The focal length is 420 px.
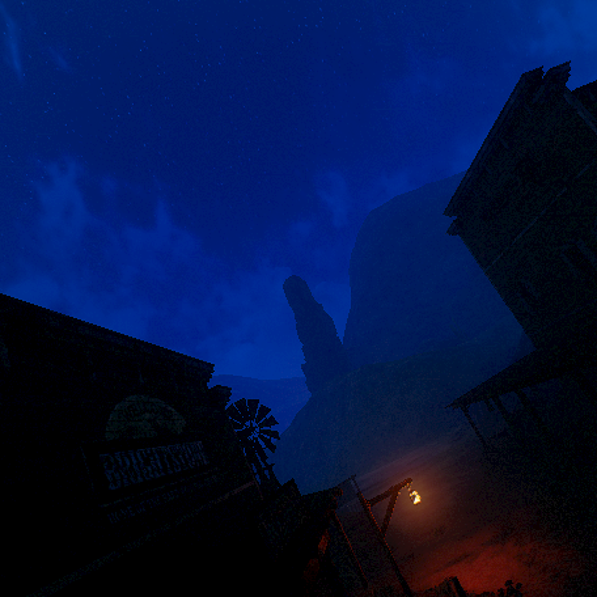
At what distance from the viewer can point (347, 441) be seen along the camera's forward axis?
5891 centimetres

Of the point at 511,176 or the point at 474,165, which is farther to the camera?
the point at 474,165

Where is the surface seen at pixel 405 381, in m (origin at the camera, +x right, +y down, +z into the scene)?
(14.65, 11.38, 56.42)

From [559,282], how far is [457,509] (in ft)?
35.5

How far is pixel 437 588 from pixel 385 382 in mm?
49457

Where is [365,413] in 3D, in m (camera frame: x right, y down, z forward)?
(9.72, 16.38, 59.27)

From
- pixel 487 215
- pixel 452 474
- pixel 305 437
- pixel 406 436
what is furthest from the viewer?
pixel 305 437

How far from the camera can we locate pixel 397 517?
72.2 feet

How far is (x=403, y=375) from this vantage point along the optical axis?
57.4m

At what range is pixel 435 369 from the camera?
185 ft

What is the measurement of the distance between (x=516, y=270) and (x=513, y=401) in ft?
65.5

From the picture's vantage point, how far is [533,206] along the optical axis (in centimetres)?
1697

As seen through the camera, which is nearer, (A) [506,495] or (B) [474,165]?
(A) [506,495]

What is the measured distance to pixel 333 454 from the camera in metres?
62.8

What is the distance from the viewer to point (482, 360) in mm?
55733

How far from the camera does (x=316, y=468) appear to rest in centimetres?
6540

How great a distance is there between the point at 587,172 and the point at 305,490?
197 ft

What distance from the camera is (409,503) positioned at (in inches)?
929

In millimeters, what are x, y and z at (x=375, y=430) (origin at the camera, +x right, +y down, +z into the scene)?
(10337, 17633, 55480)

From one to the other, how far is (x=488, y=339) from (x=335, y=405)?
27.0 meters

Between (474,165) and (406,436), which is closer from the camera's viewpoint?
(474,165)

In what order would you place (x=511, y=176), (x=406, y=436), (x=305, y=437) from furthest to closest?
(x=305, y=437) → (x=406, y=436) → (x=511, y=176)

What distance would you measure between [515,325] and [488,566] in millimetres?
59730
